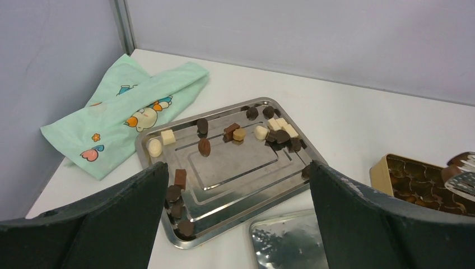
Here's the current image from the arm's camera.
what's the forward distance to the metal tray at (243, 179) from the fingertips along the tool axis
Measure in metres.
0.154 m.
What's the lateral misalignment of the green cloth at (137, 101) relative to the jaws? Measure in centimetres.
21.6 cm left.
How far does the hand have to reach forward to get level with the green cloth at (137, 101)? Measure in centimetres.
30.2 cm.
